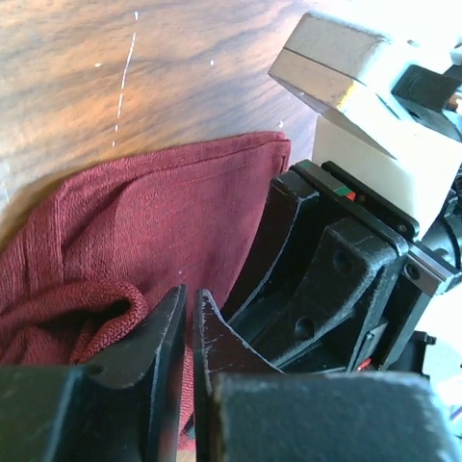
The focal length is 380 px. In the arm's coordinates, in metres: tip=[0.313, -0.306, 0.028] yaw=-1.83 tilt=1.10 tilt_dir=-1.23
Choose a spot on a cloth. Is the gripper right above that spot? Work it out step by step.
Cloth: pixel (137, 226)
Going straight down, the gripper lands at: (149, 284)
Offset right in the image ≈ -0.007 m
Offset up in the image ≈ 0.027 m
Image right, in the arm's axes = (cos(yaw), sin(yaw)) = (cos(-1.83), sin(-1.83)) = (-0.256, -0.967)
Image up, in the arm's axes = (-sin(yaw), cos(yaw)) = (0.967, -0.256)
Move = offset right · image right + offset up · image up = -0.007 · (-0.256, -0.967) + 0.027 · (0.967, -0.256) = (0.028, 0.000) m
Goal = tip + move = (0.313, -0.306) + (0.028, 0.000) = (0.341, -0.306) m
Length of the move = √(0.028² + 0.000²) = 0.028 m
Lined up (within 0.02 m)? 0.028 ≥ 0.02, so no
